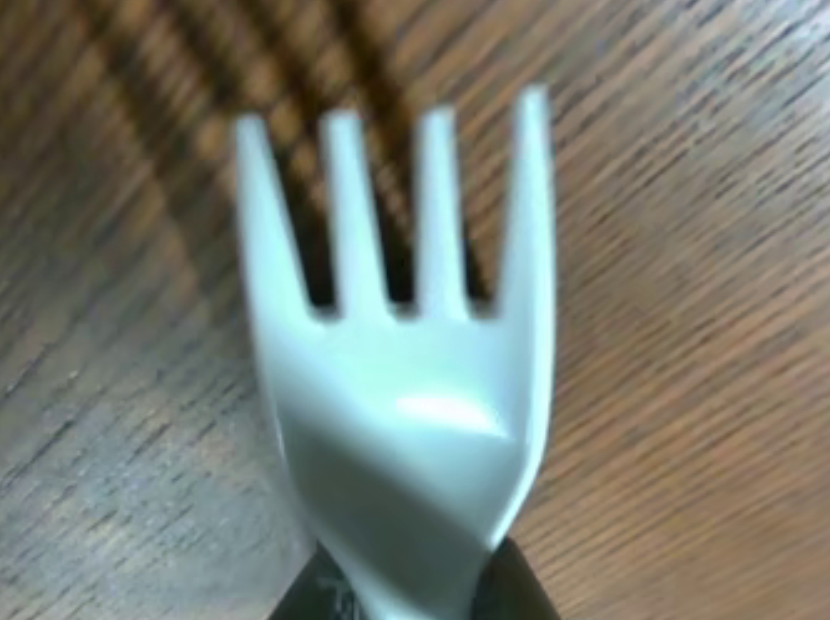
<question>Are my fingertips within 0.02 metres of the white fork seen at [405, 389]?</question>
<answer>No</answer>
